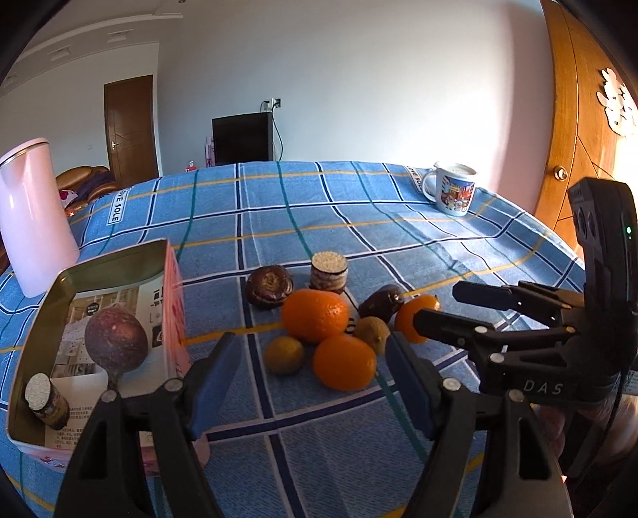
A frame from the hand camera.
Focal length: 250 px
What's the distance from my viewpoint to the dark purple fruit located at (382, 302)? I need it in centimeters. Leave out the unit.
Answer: 17.4
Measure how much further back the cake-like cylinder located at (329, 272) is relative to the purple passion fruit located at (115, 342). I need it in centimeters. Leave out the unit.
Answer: 8.6
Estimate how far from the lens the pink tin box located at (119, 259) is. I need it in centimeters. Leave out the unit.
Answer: 19.2
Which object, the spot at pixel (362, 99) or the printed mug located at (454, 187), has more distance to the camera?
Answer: spot at pixel (362, 99)
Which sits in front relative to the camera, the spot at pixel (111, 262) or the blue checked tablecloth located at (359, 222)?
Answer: spot at pixel (111, 262)
